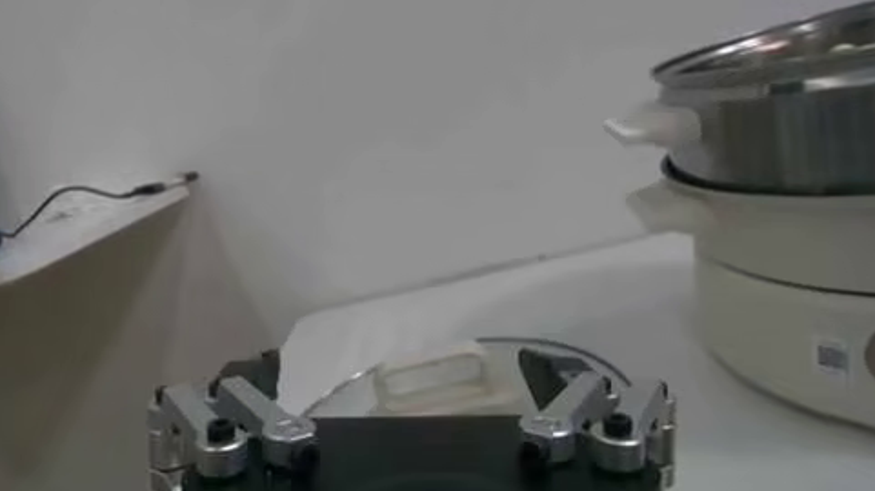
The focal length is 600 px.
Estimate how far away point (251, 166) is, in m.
0.770
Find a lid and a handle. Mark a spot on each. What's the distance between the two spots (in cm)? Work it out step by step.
Lid: at (495, 390), depth ≈ 44.8 cm
Handle: at (661, 124), depth ≈ 37.6 cm
Difference in the image plane ≈ 20.7 cm
Depth difference = 44.8 − 37.6 = 7.2 cm
Total distance = √(difference in the image plane² + depth difference²) = √(20.7² + 7.2²) = 21.9 cm
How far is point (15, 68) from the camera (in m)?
0.780
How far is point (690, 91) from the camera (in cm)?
36.5
